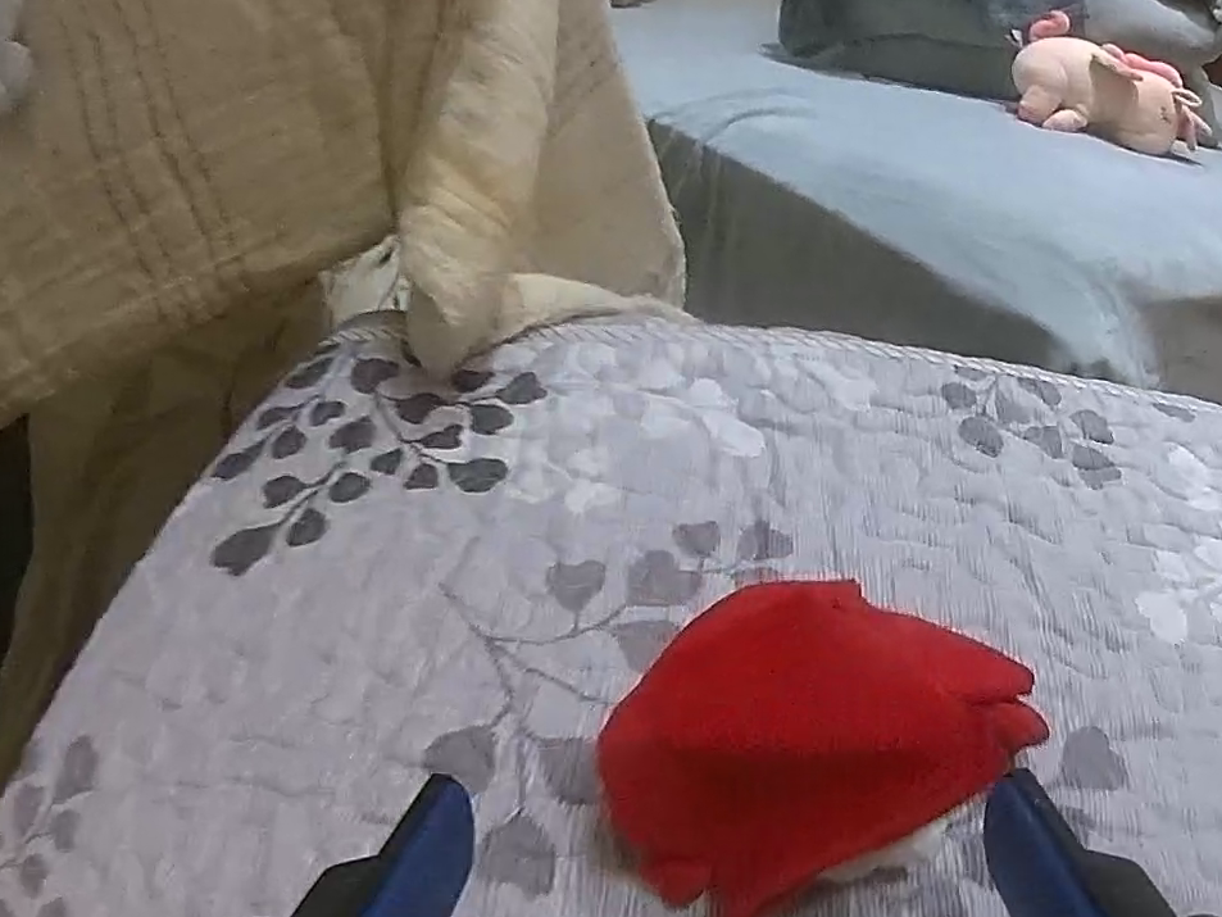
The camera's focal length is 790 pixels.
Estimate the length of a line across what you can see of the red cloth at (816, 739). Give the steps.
Real size ≈ 6.5 cm
Edges: (733, 593), (879, 848)
Size in pixels = √((879 - 733)² + (848 - 593)²) = 294 px
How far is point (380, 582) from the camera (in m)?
0.262
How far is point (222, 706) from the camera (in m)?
0.222
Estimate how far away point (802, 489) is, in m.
0.301
